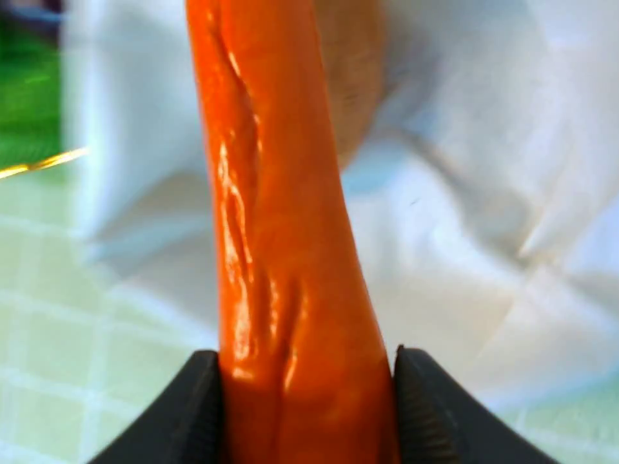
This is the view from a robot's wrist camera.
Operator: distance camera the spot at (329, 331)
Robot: 10.0 centimeters.
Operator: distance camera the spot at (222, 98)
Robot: 11.1 centimeters.
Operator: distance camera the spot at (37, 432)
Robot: 29.4 centimeters.
